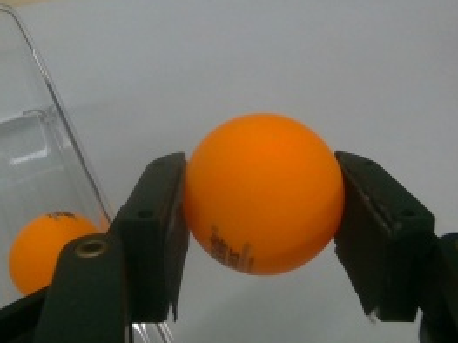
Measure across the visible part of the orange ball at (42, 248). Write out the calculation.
True size ≈ 3.7 cm
Edges: (13, 281), (73, 214)
Size in the image = √((73 - 13)² + (281 - 214)²) = 90 px
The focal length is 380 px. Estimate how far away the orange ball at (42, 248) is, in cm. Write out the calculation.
Distance = focal length × true size / size in the image = 380 × 3.7 / 90 = 15.6 cm
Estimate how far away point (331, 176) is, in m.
0.075
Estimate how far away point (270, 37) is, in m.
0.314
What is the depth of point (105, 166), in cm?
22.8
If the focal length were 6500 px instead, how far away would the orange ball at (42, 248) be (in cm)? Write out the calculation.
Distance = focal length × true size / size in the image = 6500 × 3.7 / 90 = 267.2 cm
